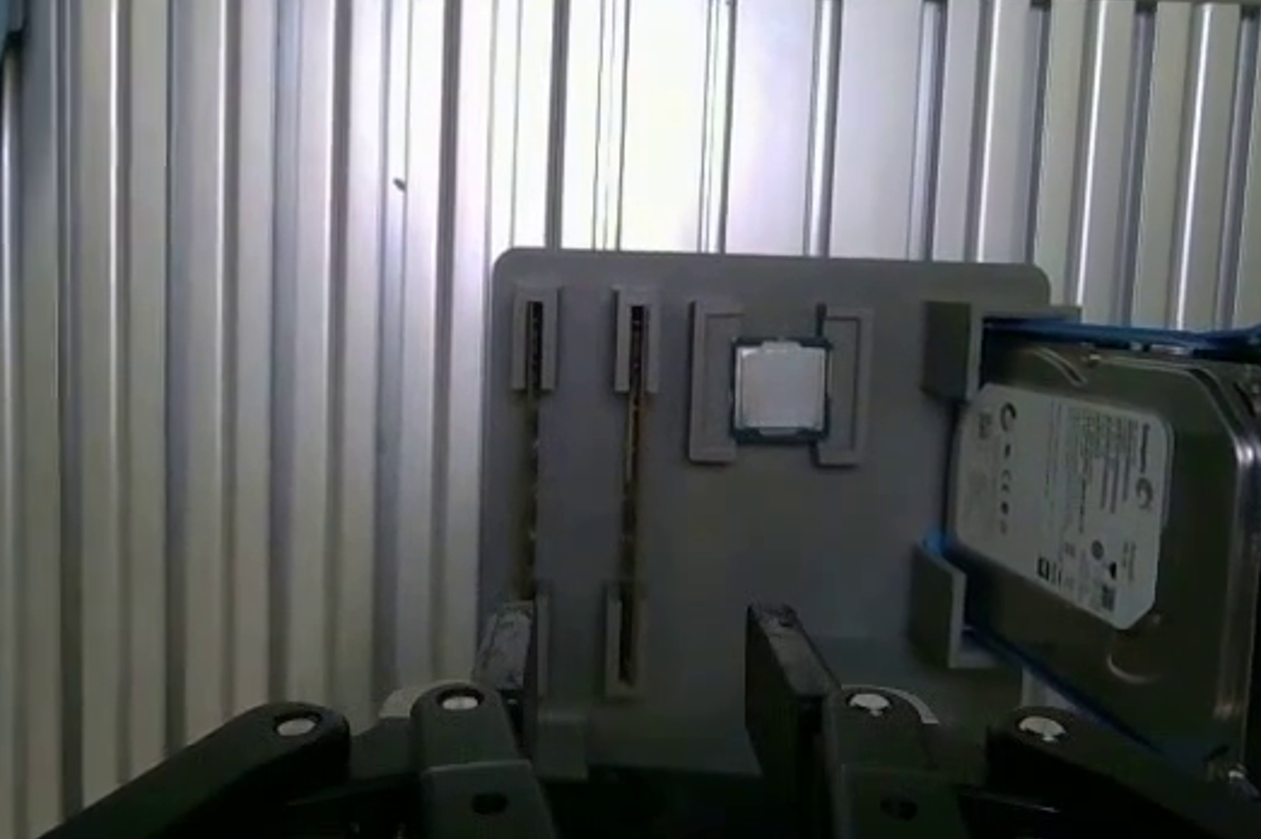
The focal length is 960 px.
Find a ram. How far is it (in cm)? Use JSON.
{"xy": [632, 483], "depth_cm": 35.0}
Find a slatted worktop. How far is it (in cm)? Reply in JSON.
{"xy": [235, 386], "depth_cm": 35.6}
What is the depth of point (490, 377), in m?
0.351
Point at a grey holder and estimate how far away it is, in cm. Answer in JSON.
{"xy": [874, 587], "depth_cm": 35.8}
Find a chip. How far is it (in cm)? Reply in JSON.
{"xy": [777, 386], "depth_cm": 34.0}
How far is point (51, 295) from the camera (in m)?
0.351
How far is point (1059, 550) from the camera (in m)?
0.279
